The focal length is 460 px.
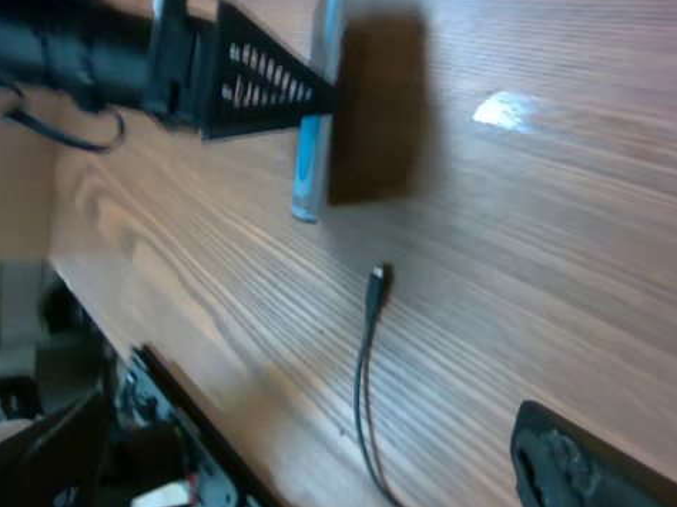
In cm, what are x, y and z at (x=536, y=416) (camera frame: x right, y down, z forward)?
(3.7, 3.1, 8.9)

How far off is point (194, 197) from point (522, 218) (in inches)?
12.95

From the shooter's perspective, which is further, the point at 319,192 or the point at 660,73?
the point at 319,192

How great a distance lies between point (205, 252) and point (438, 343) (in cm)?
26.4

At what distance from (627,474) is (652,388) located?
0.19 m

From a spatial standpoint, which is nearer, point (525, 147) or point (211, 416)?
point (525, 147)

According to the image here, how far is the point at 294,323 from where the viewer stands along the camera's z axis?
37.6 centimetres

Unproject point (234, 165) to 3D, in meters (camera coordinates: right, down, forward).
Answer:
(-0.095, -0.080, 0.417)

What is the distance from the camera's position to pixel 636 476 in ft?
0.22

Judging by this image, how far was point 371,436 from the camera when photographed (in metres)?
0.33

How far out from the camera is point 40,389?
2.15 m

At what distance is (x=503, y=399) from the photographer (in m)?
0.26

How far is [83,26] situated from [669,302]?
310 millimetres

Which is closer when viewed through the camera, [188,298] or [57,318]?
[188,298]

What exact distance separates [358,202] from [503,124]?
10.9 cm

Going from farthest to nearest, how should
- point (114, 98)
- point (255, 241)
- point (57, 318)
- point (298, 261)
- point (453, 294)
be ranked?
point (57, 318), point (255, 241), point (298, 261), point (453, 294), point (114, 98)

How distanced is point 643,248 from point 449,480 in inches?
6.90

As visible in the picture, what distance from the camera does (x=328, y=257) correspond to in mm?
347

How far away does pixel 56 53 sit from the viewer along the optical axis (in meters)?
0.23

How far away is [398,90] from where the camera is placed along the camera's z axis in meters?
0.30

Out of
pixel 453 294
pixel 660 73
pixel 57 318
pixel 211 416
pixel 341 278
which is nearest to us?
pixel 660 73

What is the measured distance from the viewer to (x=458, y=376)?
28.2 centimetres

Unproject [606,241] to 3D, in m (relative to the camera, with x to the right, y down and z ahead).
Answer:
(0.127, -0.006, 0.227)
